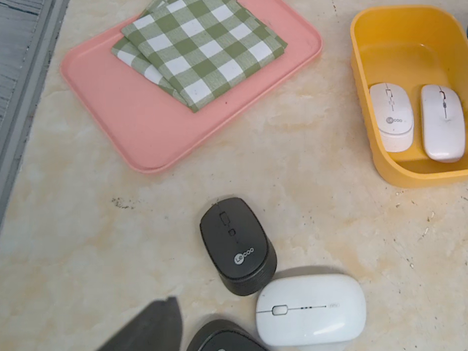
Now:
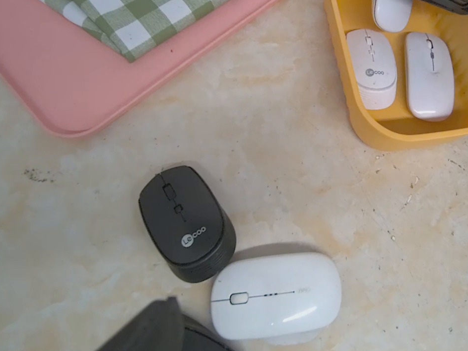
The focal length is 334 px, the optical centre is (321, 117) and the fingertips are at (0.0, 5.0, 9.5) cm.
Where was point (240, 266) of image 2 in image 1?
[280, 283]
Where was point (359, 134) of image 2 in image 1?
[380, 173]
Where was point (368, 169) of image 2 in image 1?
[389, 204]
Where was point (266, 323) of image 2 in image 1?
[301, 334]
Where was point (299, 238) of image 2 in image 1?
[330, 262]
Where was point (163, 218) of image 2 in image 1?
[219, 239]
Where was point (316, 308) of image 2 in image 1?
[344, 324]
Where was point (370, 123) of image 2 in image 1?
[390, 164]
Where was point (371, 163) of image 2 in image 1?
[392, 198]
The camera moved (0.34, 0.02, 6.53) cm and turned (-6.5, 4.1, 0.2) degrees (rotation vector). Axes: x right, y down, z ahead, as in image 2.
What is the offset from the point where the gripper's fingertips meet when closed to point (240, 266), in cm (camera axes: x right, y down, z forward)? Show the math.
In image 1: (280, 283)
Lens distortion: small, but non-square pixels can throw off triangulation
Depth by eye ≈ 28.3 cm
Right of the camera ≈ -6.8 cm
Down from the camera ≈ 11.8 cm
From the fingertips = (right, down, depth) − fingertips = (-6.8, 11.8, 28.3) − (0.0, 5.0, 9.5) = (-6.8, 6.8, 18.8) cm
Is that point where the fingertips would close? no
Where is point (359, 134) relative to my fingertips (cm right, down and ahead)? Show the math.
In image 1: (380, 173)
Lens distortion: small
Without the rotation = (380, 173) rotated by (6.5, -4.1, -0.2) degrees = (355, 134)
Disparity in x = 355 − 359 = -4 px, too small to triangulate
Depth by eye ≈ 34.1 cm
Right of the camera = (x − centre x) × depth / focal length = (359 − 321) × 34.1 / 334 = 3.9 cm
Down from the camera = (y − centre y) × depth / focal length = (134 − 117) × 34.1 / 334 = 1.7 cm
From the fingertips = (right, down, depth) − fingertips = (3.9, 1.7, 34.1) − (0.0, 5.0, 9.5) = (3.9, -3.3, 24.6) cm
Is that point where the fingertips would close? no
